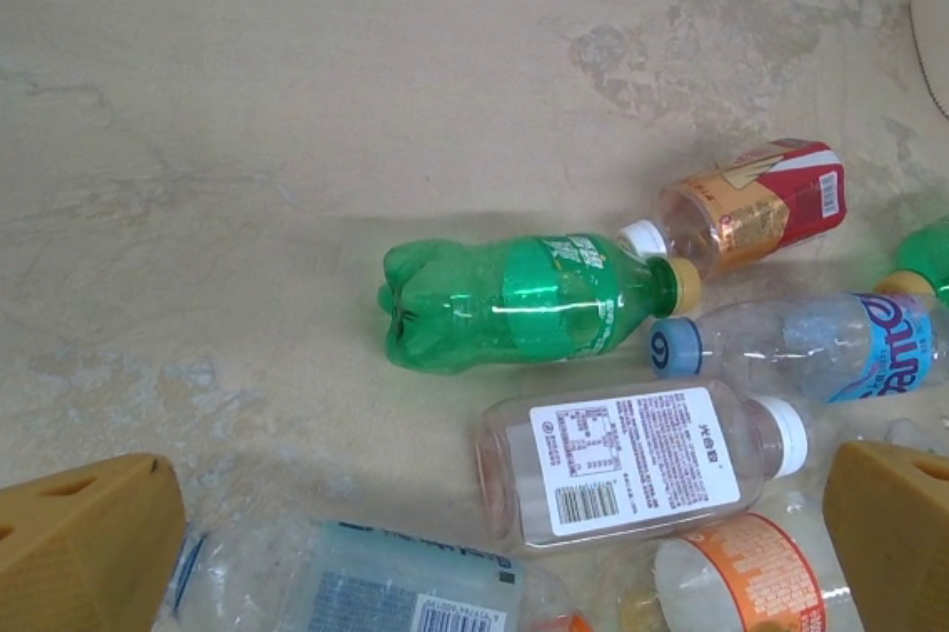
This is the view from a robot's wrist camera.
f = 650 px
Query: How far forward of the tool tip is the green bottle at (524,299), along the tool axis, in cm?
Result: Counting only the direction the gripper points, the green bottle at (524,299) is ahead of the jaw tips by 17.7cm.
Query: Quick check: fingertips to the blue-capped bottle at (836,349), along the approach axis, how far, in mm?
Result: Counting only the direction the gripper points, the blue-capped bottle at (836,349) is ahead of the jaw tips by 199mm.
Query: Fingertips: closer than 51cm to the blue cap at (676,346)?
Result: Yes.
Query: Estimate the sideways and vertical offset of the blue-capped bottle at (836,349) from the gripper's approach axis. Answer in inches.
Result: The sideways and vertical offset from the gripper's axis to the blue-capped bottle at (836,349) is 6.8in right and 4.8in down.
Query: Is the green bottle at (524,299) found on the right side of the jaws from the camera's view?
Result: Yes.
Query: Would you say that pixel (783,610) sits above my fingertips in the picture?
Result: No.
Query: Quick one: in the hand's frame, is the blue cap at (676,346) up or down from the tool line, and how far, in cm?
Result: The TCP, moving up or down in the gripper's frame to center on the blue cap at (676,346), needs to go 11.9cm down.
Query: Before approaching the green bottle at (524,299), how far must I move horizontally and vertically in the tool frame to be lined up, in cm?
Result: The sideways and vertical offset from the gripper's axis to the green bottle at (524,299) is 1.3cm right and 7.9cm down.
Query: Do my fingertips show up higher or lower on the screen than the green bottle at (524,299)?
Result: In the picture, the fingertips appear lower than the green bottle at (524,299).
